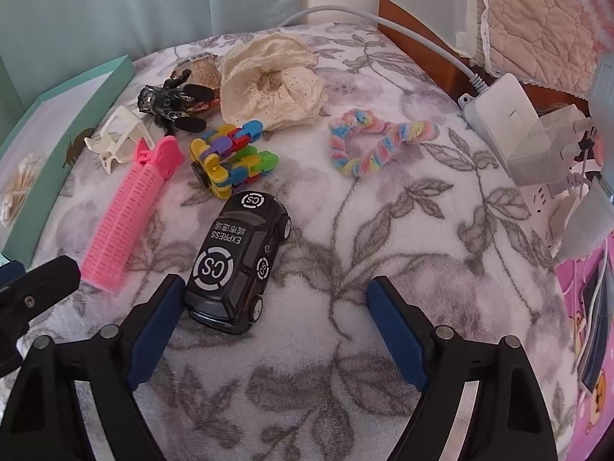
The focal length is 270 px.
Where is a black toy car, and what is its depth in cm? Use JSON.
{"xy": [232, 266], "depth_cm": 10.4}
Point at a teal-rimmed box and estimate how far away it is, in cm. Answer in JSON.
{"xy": [52, 126], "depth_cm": 26.7}
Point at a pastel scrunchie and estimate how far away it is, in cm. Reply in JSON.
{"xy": [356, 121], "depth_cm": 15.6}
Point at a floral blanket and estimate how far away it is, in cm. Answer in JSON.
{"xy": [311, 383], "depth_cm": 9.3}
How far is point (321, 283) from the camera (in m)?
0.12
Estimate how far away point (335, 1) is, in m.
0.30
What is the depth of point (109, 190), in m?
0.18
